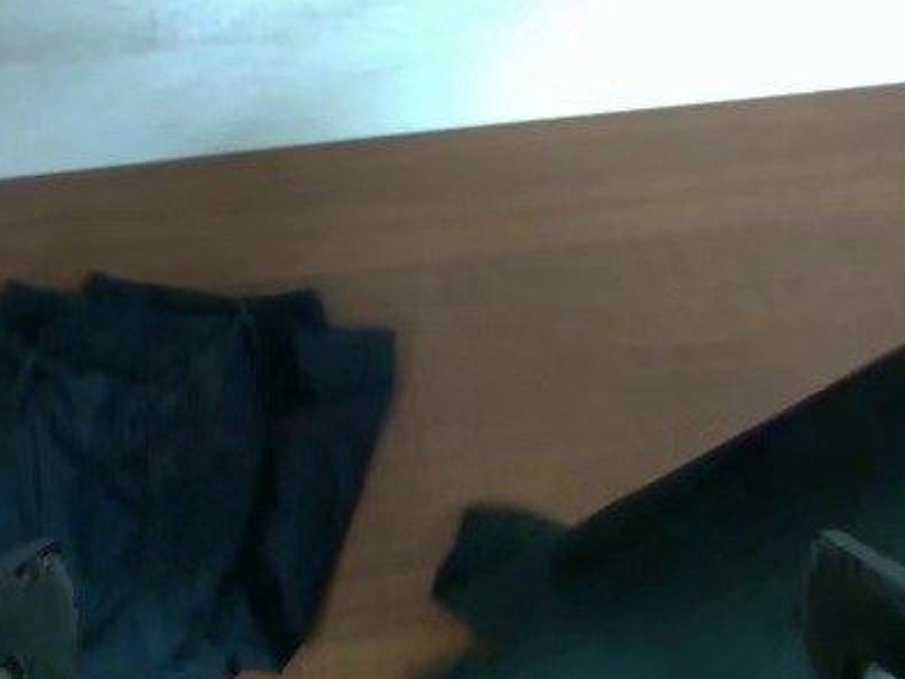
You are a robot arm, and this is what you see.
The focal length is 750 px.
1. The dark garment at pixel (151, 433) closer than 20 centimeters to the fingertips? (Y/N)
N
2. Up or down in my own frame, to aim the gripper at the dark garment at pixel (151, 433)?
down
